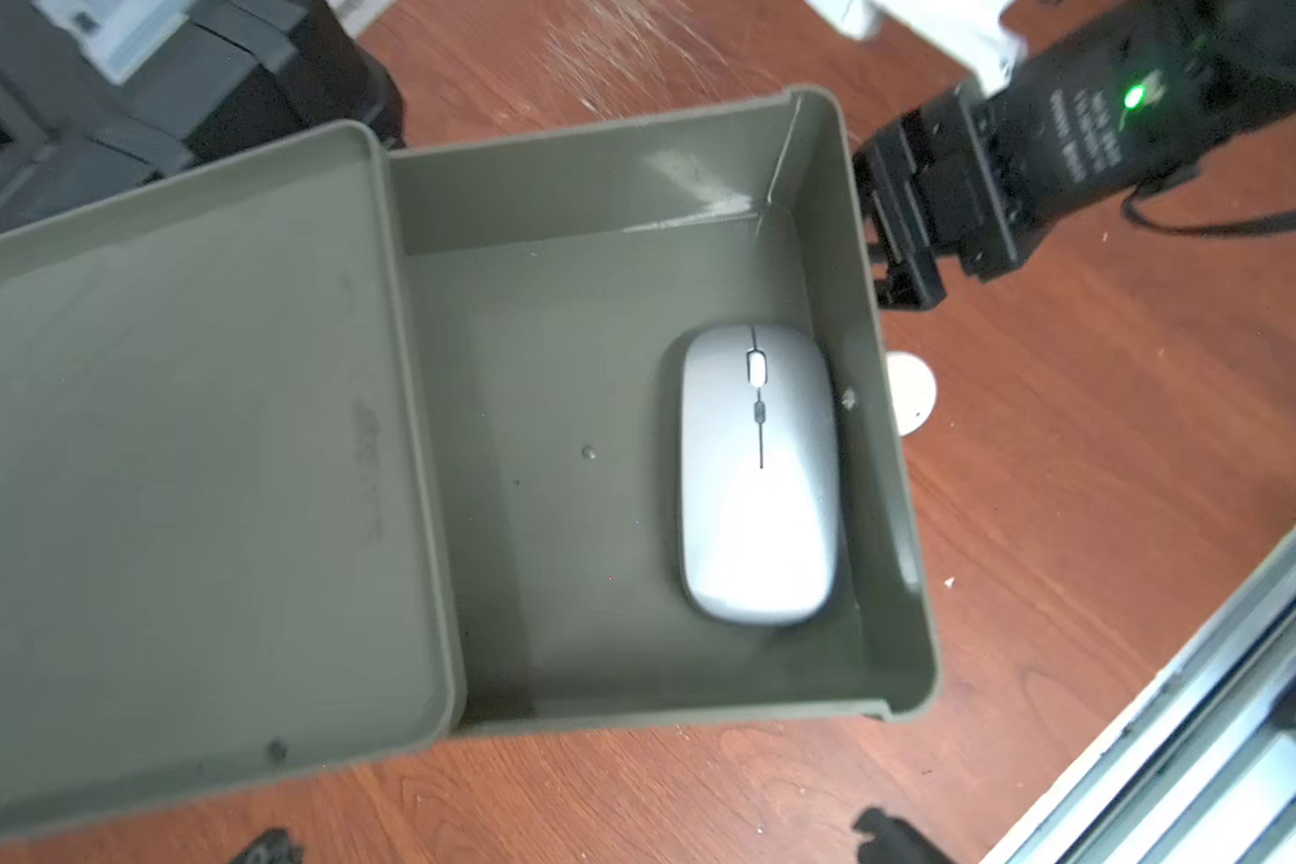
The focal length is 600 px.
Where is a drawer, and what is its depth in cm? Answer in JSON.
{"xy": [624, 185], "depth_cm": 24.0}
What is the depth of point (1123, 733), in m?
0.34
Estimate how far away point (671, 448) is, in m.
0.24
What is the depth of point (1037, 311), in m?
0.38
